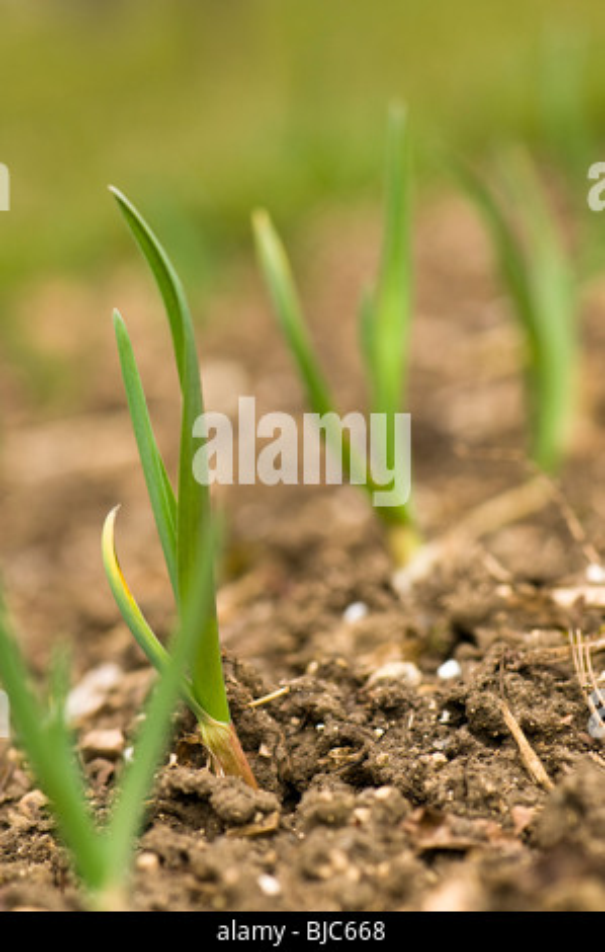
### How wide is the small twig located at x=527, y=750, for grasping purposes? Report lengths in millimeters.
Close to 3 millimeters.

### i need the depth for the narrow green leaf located at x=189, y=485
Report lengths in millimeters.
It's about 363 millimeters away.

### Which of the small twig located at x=527, y=750 or the small pebble located at x=92, y=691 is the shorter distance from the camera?
The small twig is closer to the camera.

### How far does the small pebble located at x=92, y=691 extend at its longest? Report lengths in millimeters.
Around 22 millimeters, longest side.

### What is the longest measurement of the narrow green leaf located at x=189, y=485? Report lengths in millimeters.
Looks like 121 millimeters.

